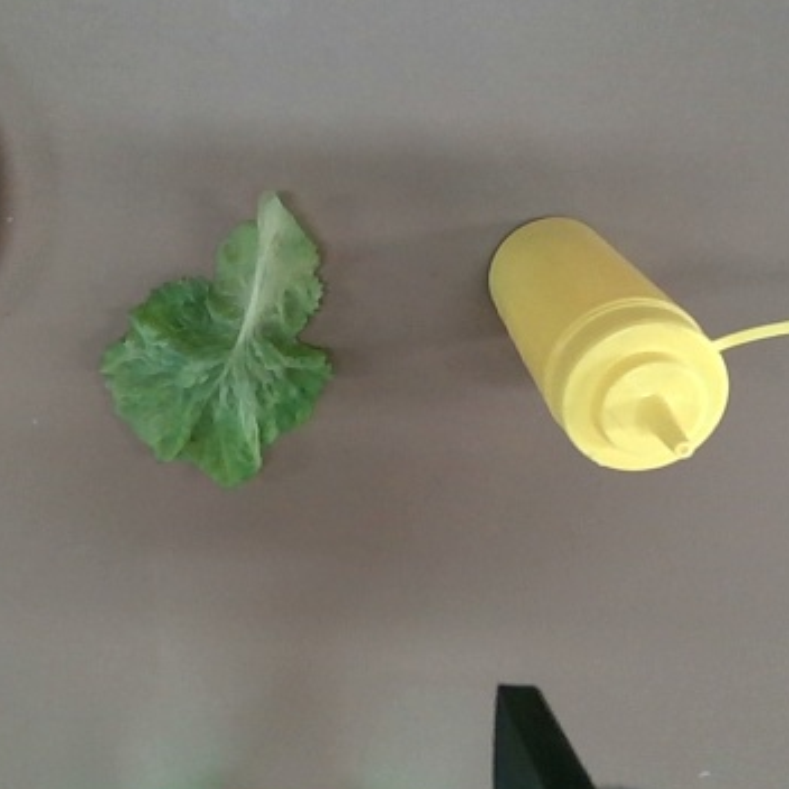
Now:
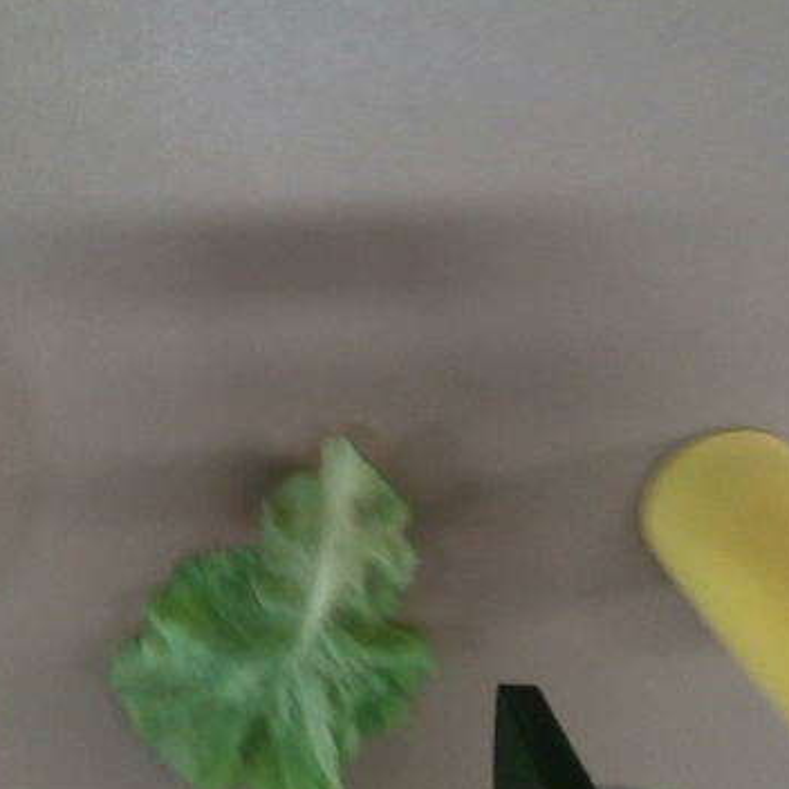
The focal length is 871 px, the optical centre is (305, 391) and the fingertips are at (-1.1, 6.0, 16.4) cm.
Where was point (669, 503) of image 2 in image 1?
[502, 262]
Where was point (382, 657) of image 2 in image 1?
[295, 363]
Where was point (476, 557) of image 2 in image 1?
[366, 298]
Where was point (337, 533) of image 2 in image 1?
[265, 263]
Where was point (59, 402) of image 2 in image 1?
[78, 162]
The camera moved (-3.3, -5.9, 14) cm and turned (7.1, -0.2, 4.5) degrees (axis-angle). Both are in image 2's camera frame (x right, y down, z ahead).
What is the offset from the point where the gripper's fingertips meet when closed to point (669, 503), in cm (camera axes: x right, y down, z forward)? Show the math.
Match in image 1: (502, 262)
Lens distortion: small
With the camera's turn undone = (502, 262) rotated by (-7.1, 0.2, -4.5) degrees = (496, 356)
Shift in x = 496 - 669 = -173 px
Pixels from centre = 496 - 305 = 191 px
Depth = (focal length × move right - pixels from centre × move ahead) / shift = (871 × (-3.3) - 191 × 14) / (-173) = (-2874.3 - 2674) / (-173) = -5548.3 / (-173) = 32.1 cm
Right of the camera = (x - centre x) × depth / focal length = (669 - 305) × 32.1 / 871 = 13.4 cm
Down from the camera = (y - centre y) × depth / focal length = (503 - 391) × 32.1 / 871 = 4.1 cm
From the fingertips = (right, down, depth) - fingertips = (13.4, 4.1, 32.1) - (-1.1, 6.0, 16.4) = (14.5, -1.9, 15.7) cm
If I closed now, would that point be between the fingertips? no
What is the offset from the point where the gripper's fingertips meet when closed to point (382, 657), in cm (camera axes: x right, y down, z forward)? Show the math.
Match in image 1: (295, 363)
Lens distortion: small
With the camera's turn undone = (295, 363) rotated by (-7.1, 0.2, -4.5) degrees = (300, 472)
Shift in y = 472 - 657 = -185 px
Pixels from centre = 472 - 391 = 81 px
Depth = (focal length × move down - pixels from centre × move ahead) / shift = (871 × (-5.9) - 81 × 14) / (-185) = (-5138.9 - 1134) / (-185) = -6272.9 / (-185) = 33.9 cm
Right of the camera = (x - centre x) × depth / focal length = (382 - 305) × 33.9 / 871 = 3.0 cm
Down from the camera = (y - centre y) × depth / focal length = (657 - 391) × 33.9 / 871 = 10.4 cm
From the fingertips = (right, down, depth) - fingertips = (3.0, 10.4, 33.9) - (-1.1, 6.0, 16.4) = (4.1, 4.4, 17.5) cm
If I closed now, would that point be between the fingertips? no
